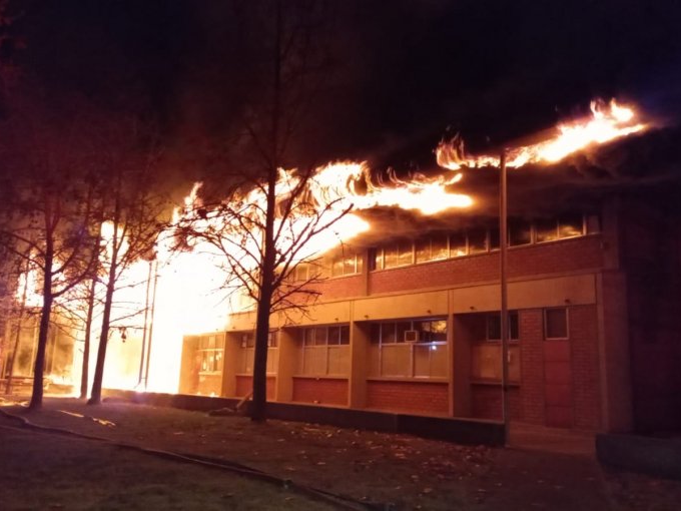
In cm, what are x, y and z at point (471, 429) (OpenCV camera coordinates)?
(270, 359, 1286)

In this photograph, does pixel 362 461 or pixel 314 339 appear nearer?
pixel 362 461

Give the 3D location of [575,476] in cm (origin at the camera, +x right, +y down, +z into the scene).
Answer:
(361, 339, 958)

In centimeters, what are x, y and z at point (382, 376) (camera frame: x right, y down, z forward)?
(155, 449, 2315)

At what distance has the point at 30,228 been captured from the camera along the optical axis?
65.8ft

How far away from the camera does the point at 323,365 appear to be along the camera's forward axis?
26.0 meters

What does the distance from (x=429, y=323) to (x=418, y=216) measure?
4.32m

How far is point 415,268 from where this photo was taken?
22.0 metres

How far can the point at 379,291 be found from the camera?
23.5 meters

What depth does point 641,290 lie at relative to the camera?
16.3m

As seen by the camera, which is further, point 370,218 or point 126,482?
point 370,218

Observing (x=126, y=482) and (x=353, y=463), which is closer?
(x=126, y=482)

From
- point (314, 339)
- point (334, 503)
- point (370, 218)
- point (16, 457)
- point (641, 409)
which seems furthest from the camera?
point (314, 339)

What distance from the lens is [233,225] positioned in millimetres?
18132

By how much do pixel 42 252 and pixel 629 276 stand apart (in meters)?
17.7

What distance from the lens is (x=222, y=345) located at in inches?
1275

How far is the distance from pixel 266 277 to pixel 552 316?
804 cm

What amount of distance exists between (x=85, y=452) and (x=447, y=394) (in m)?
12.5

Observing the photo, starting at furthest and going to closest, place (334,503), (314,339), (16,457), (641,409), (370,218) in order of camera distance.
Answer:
(314,339)
(370,218)
(641,409)
(16,457)
(334,503)

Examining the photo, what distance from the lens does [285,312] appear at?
84.3 feet

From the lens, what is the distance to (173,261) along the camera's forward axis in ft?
106

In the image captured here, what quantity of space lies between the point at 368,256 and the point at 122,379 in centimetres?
2387

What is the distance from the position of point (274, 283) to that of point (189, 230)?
2.72m
